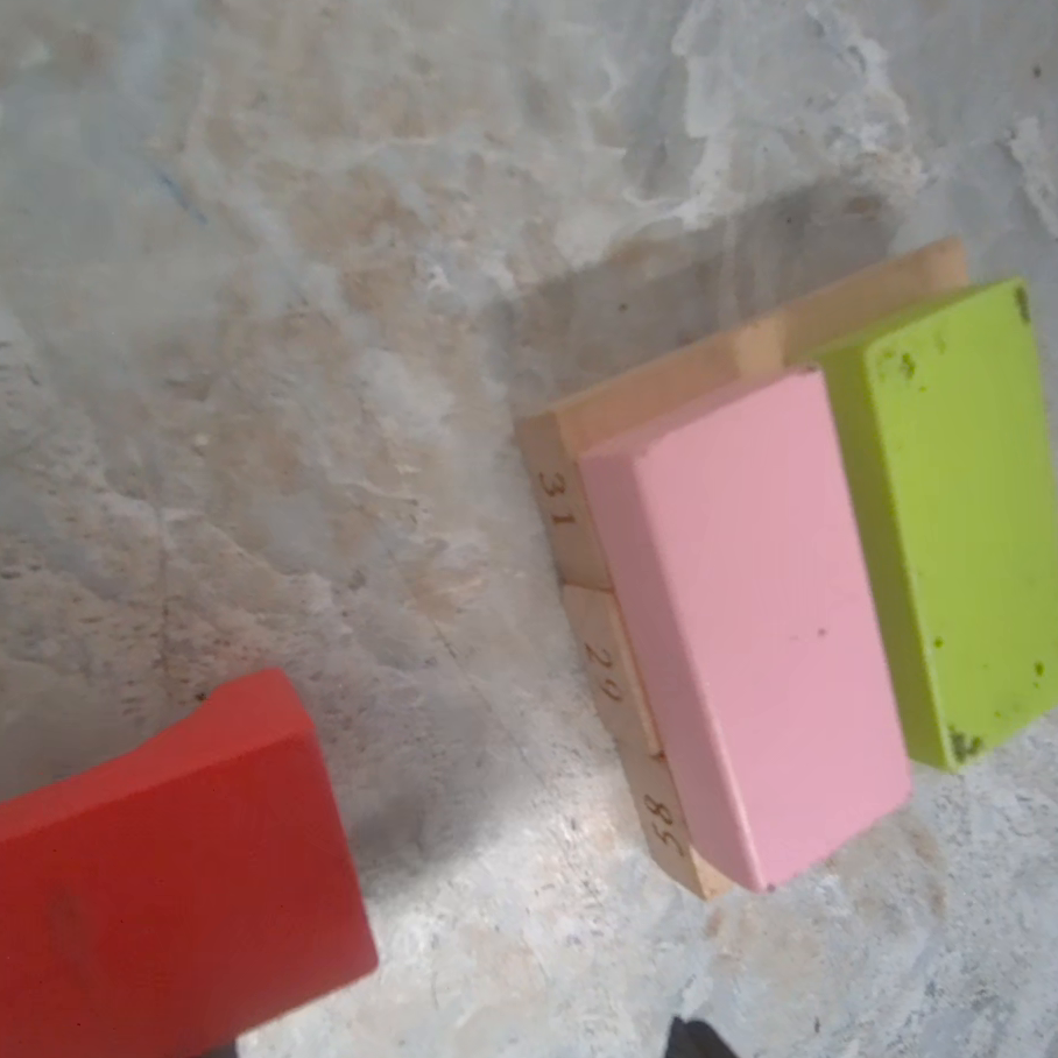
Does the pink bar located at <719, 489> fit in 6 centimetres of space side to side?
Yes
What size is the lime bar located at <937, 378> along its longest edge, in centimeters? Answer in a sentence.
At full length, the lime bar located at <937, 378> measures close to 6.2 centimetres.
